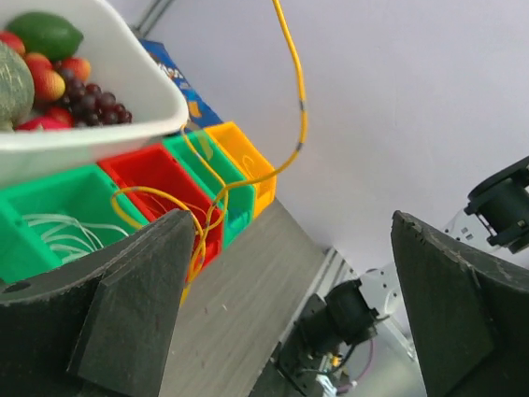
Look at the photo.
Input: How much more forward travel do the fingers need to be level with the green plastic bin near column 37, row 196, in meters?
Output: About 0.127 meters.
